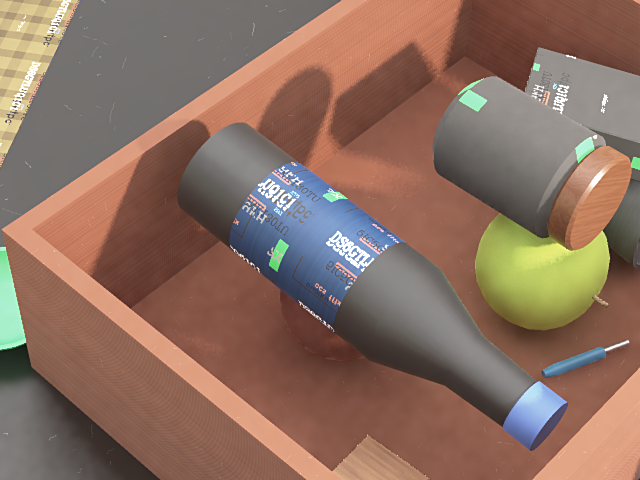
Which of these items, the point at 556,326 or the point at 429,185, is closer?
the point at 556,326

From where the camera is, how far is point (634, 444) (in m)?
0.695

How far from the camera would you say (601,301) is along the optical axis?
0.784 m

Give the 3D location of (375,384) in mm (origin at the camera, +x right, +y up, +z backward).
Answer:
(32, -84, -791)

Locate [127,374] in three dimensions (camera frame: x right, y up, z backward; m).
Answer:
(-0.098, -0.068, -0.695)

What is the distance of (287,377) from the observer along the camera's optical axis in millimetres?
793

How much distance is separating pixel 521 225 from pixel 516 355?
9.7 cm

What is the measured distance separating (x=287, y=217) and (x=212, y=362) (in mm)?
133

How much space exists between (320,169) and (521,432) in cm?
29.4

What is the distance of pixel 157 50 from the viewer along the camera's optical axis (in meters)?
0.983

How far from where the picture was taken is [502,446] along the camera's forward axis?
2.512ft

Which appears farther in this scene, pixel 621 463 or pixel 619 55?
pixel 619 55

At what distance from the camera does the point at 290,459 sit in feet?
2.033

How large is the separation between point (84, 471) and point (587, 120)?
34.9 cm

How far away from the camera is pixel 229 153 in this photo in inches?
28.56

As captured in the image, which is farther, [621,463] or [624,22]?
[624,22]

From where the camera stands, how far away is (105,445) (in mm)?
762
